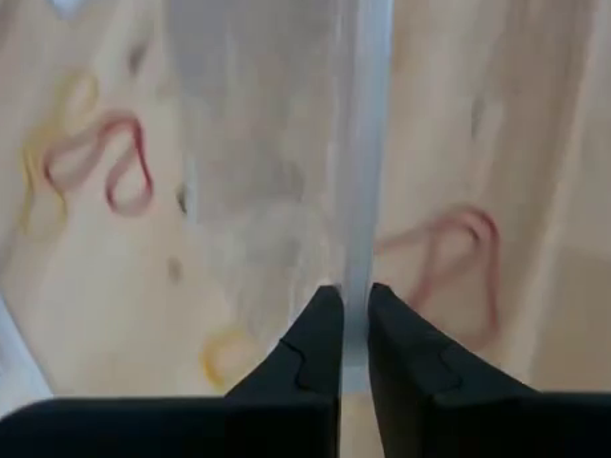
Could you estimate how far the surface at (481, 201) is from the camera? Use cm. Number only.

24.8

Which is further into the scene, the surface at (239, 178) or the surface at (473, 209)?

surface at (239, 178)

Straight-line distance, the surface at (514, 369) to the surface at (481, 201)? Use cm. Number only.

9.4

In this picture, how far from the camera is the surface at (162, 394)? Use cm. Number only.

26.3

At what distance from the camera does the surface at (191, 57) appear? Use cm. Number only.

32.4

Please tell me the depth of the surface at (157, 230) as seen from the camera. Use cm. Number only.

29.3

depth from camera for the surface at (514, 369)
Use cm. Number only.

22.2

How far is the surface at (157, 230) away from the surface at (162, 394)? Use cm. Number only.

10.6

